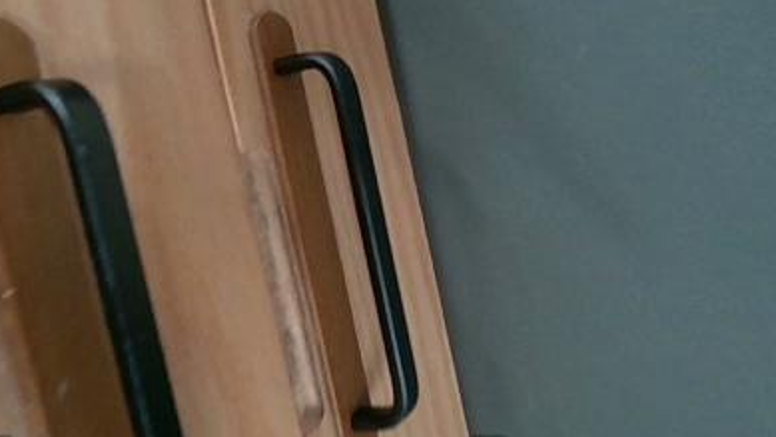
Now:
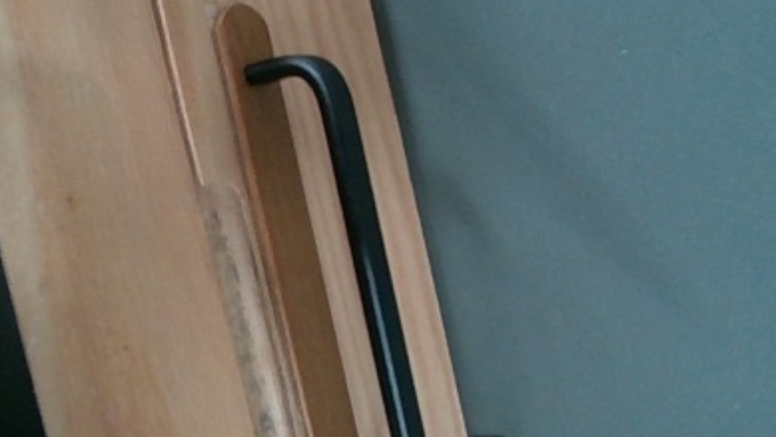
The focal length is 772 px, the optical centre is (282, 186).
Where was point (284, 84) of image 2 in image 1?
[304, 75]
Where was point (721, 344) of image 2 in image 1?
[660, 291]
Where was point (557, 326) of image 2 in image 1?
[529, 278]
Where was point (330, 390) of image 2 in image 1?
[338, 316]
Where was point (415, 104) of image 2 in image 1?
[413, 92]
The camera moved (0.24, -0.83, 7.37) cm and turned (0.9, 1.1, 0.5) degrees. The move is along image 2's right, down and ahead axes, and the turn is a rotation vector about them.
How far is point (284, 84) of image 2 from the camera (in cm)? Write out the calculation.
In image 1: (304, 75)
Lens distortion: small
With the camera's turn undone = (304, 75) rotated by (-0.9, -1.1, -0.5) degrees = (288, 87)
Parallax in x = 288 − 284 = 4 px, too small to triangulate
Depth by eye ≈ 29.0 cm
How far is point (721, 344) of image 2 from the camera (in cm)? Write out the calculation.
In image 1: (660, 291)
Lens distortion: small
With the camera's turn undone = (660, 291) rotated by (-0.9, -1.1, -0.5) degrees = (644, 299)
Parallax in x = 644 − 721 = -77 px
Pixels from centre = 644 − 282 = 362 px
Depth = (focal length × move right − pixels from centre × move ahead) / parallax = (772 × 0.24 − 362 × 7.37) / (-77) = (185.28 − 2667.94) / (-77) = -2482.66 / (-77) = 32.2 cm
